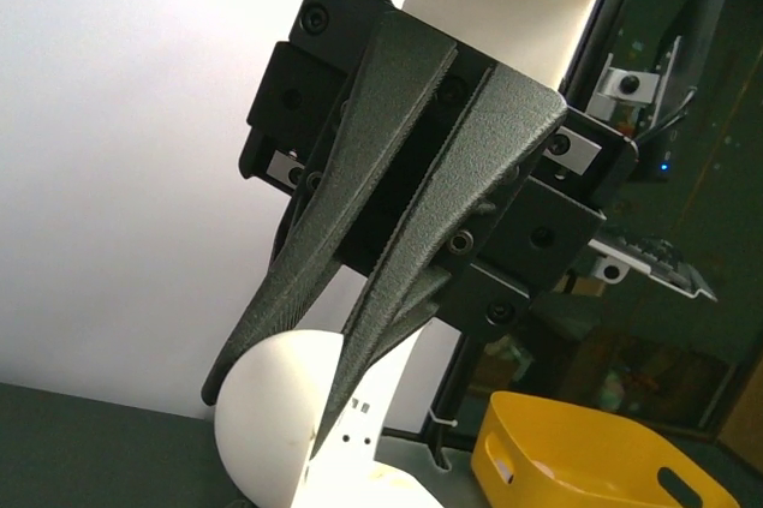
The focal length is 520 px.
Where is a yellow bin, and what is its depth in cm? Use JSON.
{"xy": [573, 467], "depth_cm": 81.1}
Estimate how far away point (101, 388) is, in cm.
67.6
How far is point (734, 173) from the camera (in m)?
2.781
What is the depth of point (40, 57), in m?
0.567
